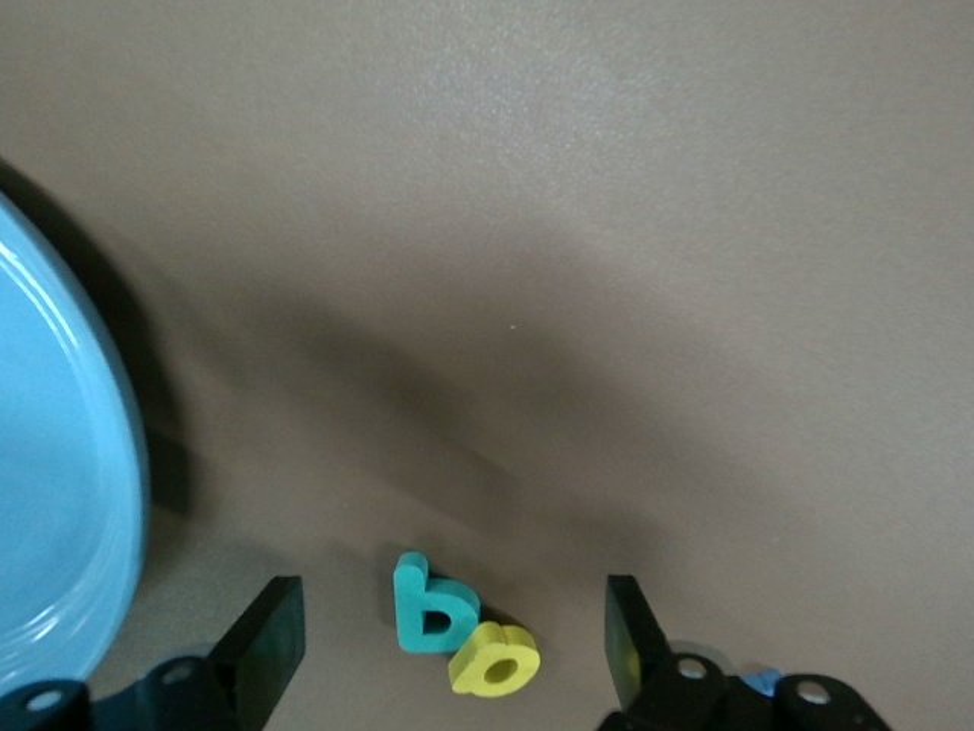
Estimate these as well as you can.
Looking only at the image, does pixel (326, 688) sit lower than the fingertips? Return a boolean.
True.

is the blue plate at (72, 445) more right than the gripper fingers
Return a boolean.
False

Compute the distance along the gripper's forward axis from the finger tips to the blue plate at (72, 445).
Looks like 0.005 meters.

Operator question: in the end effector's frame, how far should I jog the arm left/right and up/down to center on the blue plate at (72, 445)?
It's 0.109 meters left and 0.041 meters up.

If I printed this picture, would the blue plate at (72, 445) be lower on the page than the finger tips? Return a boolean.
False.

